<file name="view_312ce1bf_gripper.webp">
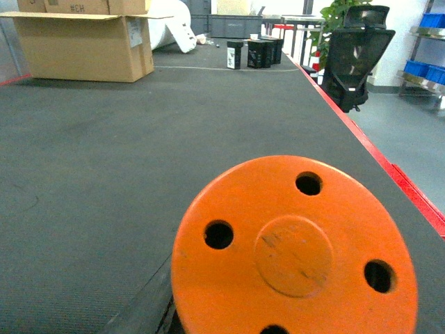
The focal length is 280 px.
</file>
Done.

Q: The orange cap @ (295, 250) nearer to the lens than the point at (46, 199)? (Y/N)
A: Y.
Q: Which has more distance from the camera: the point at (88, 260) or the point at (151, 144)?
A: The point at (151, 144), I'd say.
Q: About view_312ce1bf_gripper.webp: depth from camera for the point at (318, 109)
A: It's roughly 93.4 centimetres from the lens.
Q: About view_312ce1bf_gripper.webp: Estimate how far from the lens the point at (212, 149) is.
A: Approximately 65.4 centimetres.
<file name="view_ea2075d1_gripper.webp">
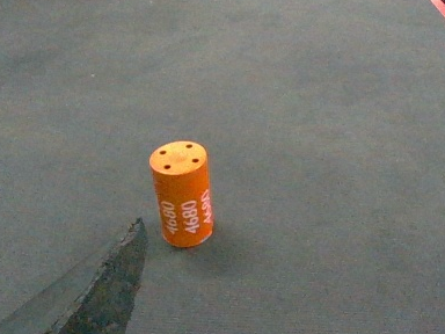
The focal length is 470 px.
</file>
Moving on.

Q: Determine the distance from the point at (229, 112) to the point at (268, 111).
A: About 5.2 centimetres apart.
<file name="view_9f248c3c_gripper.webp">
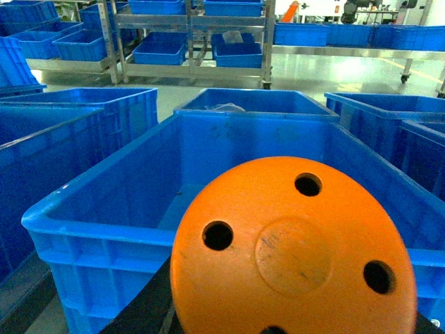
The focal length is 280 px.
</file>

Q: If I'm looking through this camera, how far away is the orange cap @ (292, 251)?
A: The orange cap @ (292, 251) sits about 6.6 centimetres away.
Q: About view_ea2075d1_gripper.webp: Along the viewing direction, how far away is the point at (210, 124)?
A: Depth: 58.0 centimetres.
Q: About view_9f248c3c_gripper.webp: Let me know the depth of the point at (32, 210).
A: 19.7 centimetres.
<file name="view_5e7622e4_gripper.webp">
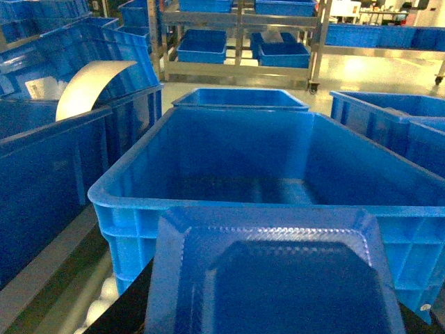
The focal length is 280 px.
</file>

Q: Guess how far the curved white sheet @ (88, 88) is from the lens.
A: 52.3 centimetres from the camera.
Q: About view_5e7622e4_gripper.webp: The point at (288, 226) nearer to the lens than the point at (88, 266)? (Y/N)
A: Y.
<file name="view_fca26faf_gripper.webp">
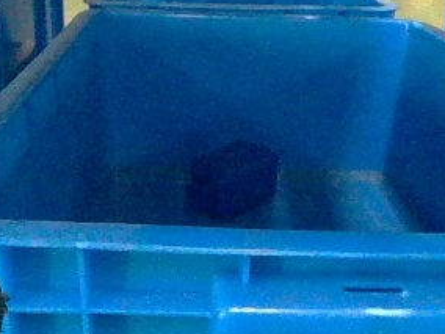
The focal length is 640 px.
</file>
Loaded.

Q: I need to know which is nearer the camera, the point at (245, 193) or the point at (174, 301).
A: It looks like the point at (174, 301) is nearer.
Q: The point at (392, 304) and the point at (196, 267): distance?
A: About 6.2 centimetres apart.
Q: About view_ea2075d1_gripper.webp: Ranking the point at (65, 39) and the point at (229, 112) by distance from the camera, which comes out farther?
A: I'd go with the point at (65, 39).
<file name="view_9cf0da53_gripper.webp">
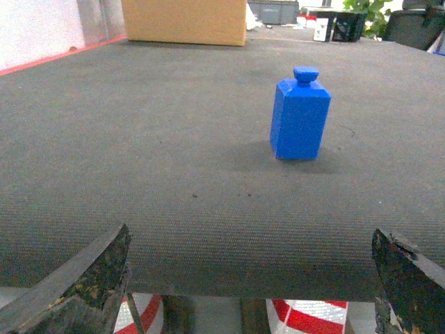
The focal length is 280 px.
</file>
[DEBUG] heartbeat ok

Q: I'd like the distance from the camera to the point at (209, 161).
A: 29.3 centimetres or so.
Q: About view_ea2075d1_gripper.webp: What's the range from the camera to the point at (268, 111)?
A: Around 60.5 centimetres.
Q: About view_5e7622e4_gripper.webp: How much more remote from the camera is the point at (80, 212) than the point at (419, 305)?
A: The point at (80, 212) is 23.3 centimetres farther back.
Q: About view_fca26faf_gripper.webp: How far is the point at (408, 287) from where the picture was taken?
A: The depth is 20.3 centimetres.
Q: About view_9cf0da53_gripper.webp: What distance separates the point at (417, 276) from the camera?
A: It's 7.7 centimetres away.
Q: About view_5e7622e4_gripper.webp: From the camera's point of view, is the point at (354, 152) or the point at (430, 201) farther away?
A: It would be the point at (354, 152).
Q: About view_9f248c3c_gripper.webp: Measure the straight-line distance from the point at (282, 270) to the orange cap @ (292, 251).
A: About 0.5 centimetres.
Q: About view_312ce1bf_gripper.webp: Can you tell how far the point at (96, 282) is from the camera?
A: 33.7 centimetres.
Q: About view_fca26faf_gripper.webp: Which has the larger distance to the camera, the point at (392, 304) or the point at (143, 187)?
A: The point at (143, 187), it's more distant.
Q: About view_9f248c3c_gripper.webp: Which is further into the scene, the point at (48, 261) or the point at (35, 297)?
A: The point at (35, 297) is deeper.
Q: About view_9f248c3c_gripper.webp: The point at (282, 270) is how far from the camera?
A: About 6.5 centimetres from the camera.
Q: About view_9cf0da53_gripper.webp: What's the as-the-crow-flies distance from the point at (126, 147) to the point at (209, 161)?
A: approx 9.7 centimetres
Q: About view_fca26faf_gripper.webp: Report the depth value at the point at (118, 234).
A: The camera is 19.5 centimetres from the point at (118, 234).
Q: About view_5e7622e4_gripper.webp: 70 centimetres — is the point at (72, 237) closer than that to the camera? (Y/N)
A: Y.
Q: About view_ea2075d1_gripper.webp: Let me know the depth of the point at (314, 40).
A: It's about 82.1 centimetres away.
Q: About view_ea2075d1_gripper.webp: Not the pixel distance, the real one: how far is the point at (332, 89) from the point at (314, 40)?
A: It comes to 20.7 centimetres.
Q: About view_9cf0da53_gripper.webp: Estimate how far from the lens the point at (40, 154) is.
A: Somewhere near 29.5 centimetres.
